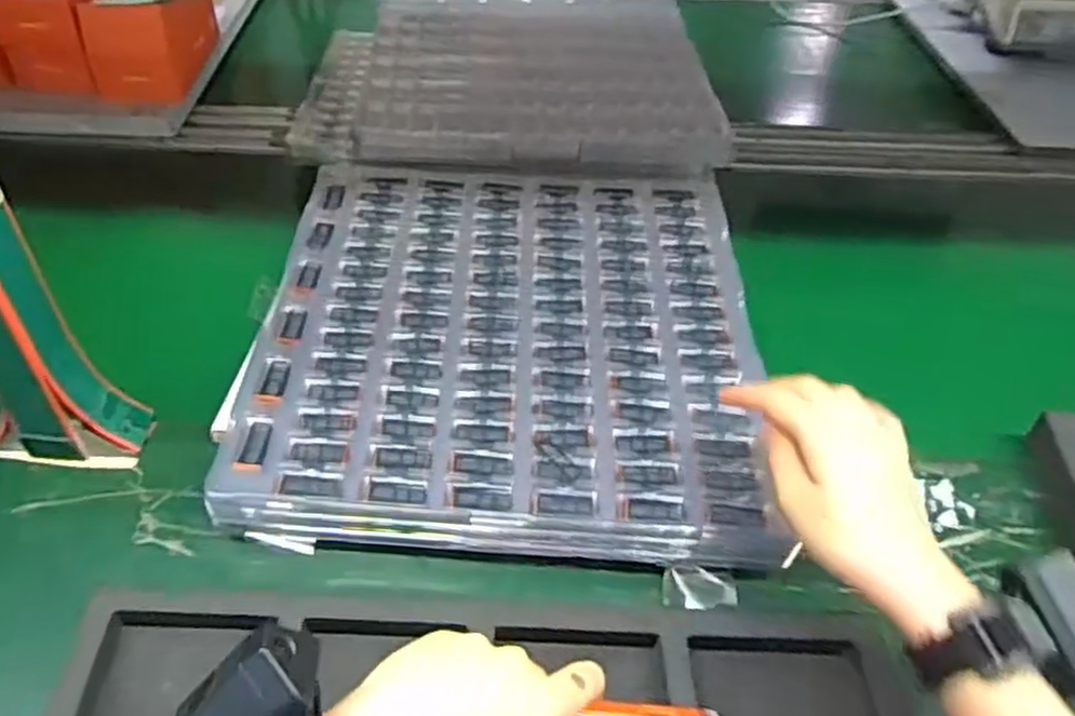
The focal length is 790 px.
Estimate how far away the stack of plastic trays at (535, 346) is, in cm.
65.0
